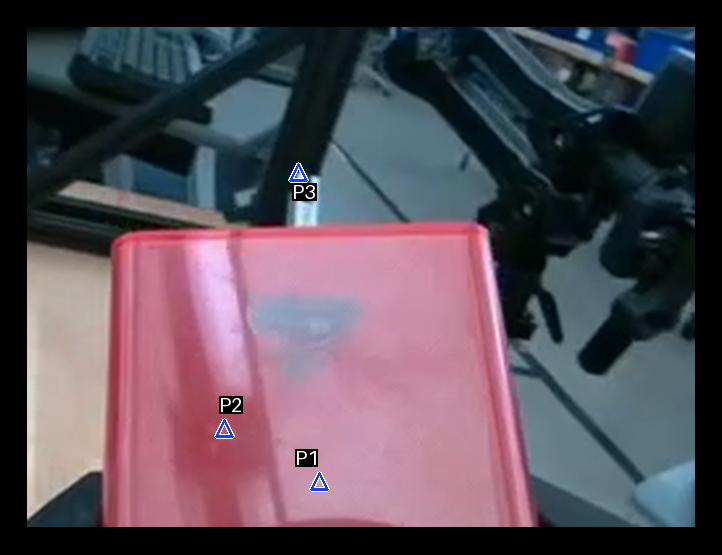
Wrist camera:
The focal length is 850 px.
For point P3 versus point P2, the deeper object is point P3.
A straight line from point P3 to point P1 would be 25.4 inches long.
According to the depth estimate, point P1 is 3.4 inches from the camera.
